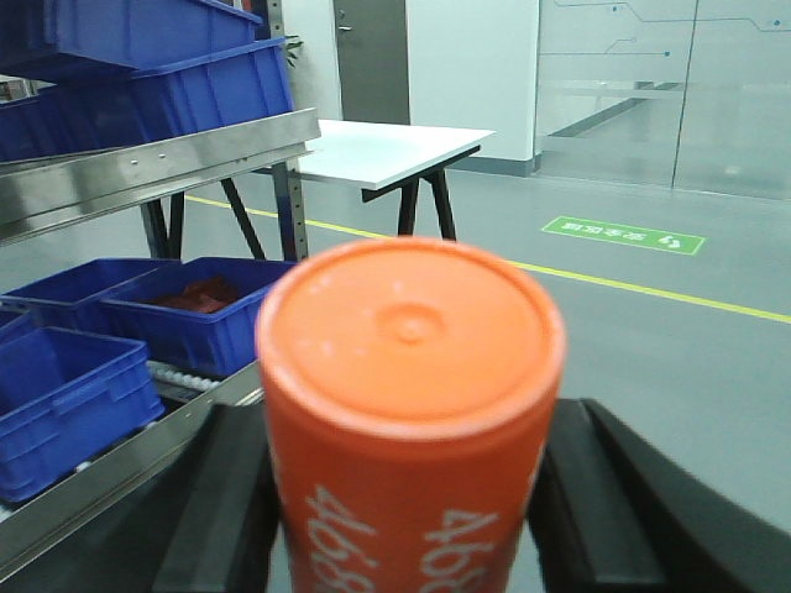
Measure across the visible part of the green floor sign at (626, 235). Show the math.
Real size ≈ 69.4 cm
Edges: (547, 223), (700, 247)
Apparent size = √((700 - 547)² + (247 - 223)²) = 155 px
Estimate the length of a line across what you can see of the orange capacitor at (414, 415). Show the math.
Real size ≈ 3.8 cm
Edges: (266, 415), (551, 415)
Apparent size = 551 - 266 = 285 px
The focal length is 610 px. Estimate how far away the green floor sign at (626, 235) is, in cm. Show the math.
Depth = focal length × real size / apparent size = 610 × 69.4 / 155 = 273.1 cm
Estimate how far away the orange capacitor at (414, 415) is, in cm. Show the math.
Depth = focal length × real size / apparent size = 610 × 3.8 / 285 = 8.1 cm
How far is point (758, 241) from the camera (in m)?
2.68
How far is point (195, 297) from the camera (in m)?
1.66
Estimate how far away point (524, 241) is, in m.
2.88
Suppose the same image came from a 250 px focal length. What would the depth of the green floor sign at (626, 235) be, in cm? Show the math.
Depth = focal length × real size / apparent size = 250 × 69.4 / 155 = 111.9 cm
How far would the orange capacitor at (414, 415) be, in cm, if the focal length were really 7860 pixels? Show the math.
Depth = focal length × real size / apparent size = 7860 × 3.8 / 285 = 104.8 cm
